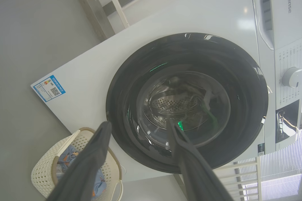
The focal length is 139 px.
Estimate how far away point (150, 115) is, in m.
0.538
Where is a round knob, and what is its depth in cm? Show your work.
Location: (292, 77)
Endpoints: (291, 87), (295, 67)
Span in the image = √((295 - 291)² + (87 - 67)²) = 20 px
Real span ≈ 5.6 cm
Depth = focal length × real span / span in the image = 139 × 5.6 / 20 = 38.9 cm
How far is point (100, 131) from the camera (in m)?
0.092
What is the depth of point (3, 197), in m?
0.342
